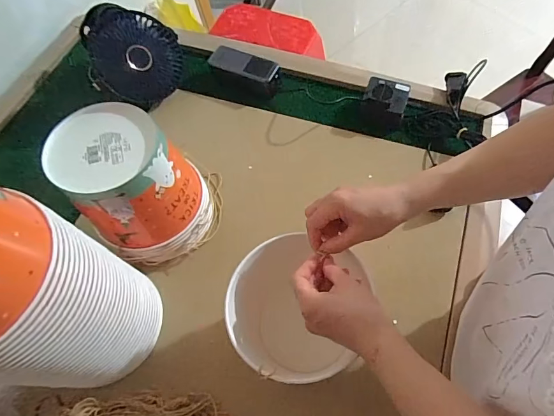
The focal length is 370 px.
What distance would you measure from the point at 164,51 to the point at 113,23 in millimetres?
88

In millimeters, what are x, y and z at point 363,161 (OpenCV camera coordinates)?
(153, -82, 641)

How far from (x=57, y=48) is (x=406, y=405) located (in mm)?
908

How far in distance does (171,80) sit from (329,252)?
0.514 meters

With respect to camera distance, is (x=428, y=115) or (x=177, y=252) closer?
(x=177, y=252)

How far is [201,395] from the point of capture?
49.0 cm

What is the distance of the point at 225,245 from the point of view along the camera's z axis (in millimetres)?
635

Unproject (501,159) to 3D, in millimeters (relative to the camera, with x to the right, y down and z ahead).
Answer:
(233, -51, 359)

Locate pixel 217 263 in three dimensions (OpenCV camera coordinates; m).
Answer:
(-0.091, 0.090, 0.620)

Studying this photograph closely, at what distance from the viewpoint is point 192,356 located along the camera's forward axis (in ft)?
1.700

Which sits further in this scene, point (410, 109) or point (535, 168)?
point (410, 109)

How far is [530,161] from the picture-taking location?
1.142 feet

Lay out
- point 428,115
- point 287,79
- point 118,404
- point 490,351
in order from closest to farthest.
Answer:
point 490,351
point 118,404
point 428,115
point 287,79

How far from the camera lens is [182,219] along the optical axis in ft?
1.789

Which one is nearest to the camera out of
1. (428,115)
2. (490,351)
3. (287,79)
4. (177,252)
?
(490,351)

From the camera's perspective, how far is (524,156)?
1.147 feet

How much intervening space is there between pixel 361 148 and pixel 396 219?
295 millimetres

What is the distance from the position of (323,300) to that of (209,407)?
0.802 feet

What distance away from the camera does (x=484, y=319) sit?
361mm

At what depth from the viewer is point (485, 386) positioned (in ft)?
1.055

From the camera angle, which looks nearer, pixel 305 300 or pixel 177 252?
pixel 305 300

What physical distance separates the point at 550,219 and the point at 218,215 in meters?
0.463

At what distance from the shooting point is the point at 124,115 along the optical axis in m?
0.503
